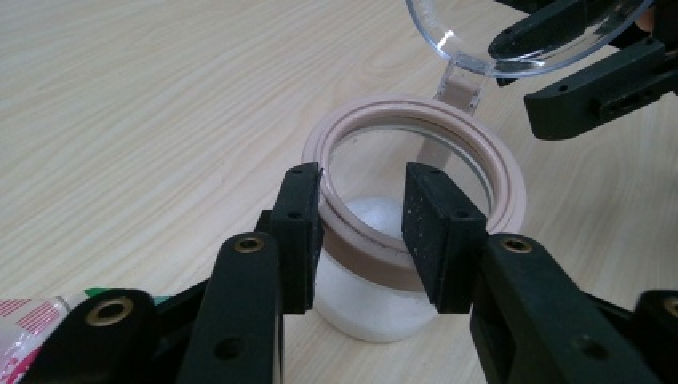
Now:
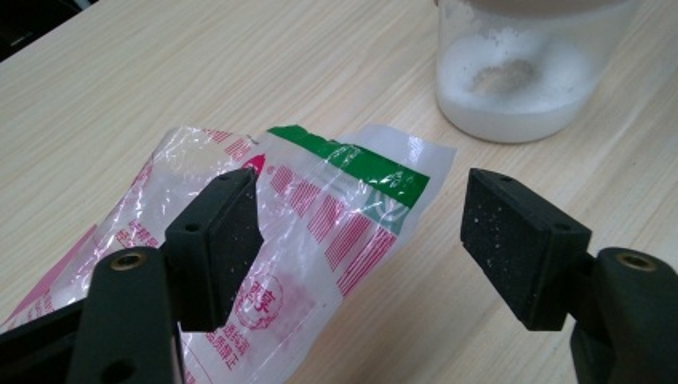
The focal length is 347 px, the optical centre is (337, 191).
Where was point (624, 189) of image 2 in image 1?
[454, 340]
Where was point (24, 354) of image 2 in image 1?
on the gripper
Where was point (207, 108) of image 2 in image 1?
[24, 211]
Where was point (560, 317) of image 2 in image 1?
on the gripper
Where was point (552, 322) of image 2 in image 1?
on the gripper
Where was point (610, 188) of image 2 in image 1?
[443, 338]
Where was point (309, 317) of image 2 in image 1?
out of view
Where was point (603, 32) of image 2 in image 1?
hidden
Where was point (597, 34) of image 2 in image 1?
hidden
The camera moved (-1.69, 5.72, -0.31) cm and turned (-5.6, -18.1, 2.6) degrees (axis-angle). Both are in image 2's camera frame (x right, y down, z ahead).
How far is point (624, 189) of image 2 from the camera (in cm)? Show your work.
In image 1: (454, 340)
Lens distortion: small
Corrected for the turn = (454, 340) rotated by (5.6, 18.1, -2.6) degrees = (595, 315)
Disparity in y = 315 - 189 = 126 px
Pixels from centre = 315 - 191 = 124 px
Depth = (focal length * move down - pixels from centre * move ahead) / disparity = (347 * 5.72 - 124 * (-0.31)) / 126 = (1984.84 - (-38.44)) / 126 = 2023.28 / 126 = 16.1 cm
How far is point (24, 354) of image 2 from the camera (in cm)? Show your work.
In image 1: it moves with the camera, so can't triangulate
Depth by eye ≈ 5.7 cm
